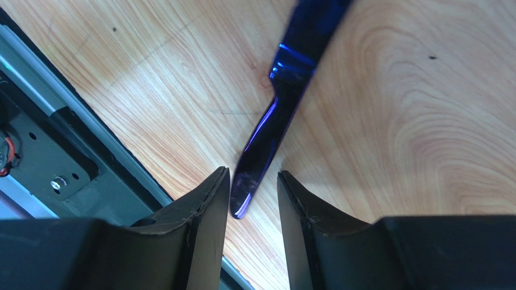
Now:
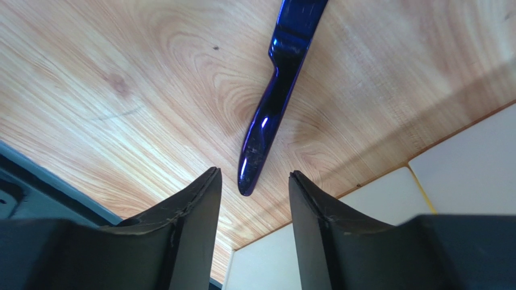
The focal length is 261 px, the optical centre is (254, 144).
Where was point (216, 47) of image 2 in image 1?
[432, 56]
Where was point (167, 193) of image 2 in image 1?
[264, 212]
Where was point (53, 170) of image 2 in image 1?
[139, 156]
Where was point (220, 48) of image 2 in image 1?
[438, 58]
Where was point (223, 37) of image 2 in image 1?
[451, 45]
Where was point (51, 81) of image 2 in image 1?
[181, 57]
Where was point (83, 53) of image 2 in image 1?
[238, 30]
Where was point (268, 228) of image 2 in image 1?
hidden
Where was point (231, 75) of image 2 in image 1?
[433, 96]
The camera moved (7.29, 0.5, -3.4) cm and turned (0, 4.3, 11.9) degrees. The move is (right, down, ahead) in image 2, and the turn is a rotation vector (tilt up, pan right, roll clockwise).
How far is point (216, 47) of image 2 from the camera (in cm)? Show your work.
Same point in image 1: (432, 56)
Lens distortion: small
Without the rotation = (432, 56) rotated by (0, -4.3, -11.9) degrees = (384, 28)
Parallax in x = 384 − 216 = 168 px
Pixels from centre = 384 − 254 = 130 px
Depth = (focal length × move right − pixels from centre × move ahead) / parallax = (261 × 7.29 − 130 × (-3.4)) / 168 = (1902.69 − (-442)) / 168 = 2344.69 / 168 = 14.0 cm
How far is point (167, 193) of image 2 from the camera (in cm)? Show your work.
Same point in image 1: (264, 212)
Lens distortion: small
Without the rotation = (264, 212) rotated by (0, -4.3, -11.9) degrees = (258, 210)
Parallax in x = 258 − 167 = 91 px
Pixels from centre = 258 − 254 = 4 px
Depth = (focal length × move right − pixels from centre × move ahead) / parallax = (261 × 7.29 − 4 × (-3.4)) / 91 = (1902.69 − (-13.6)) / 91 = 1916.29 / 91 = 21.1 cm
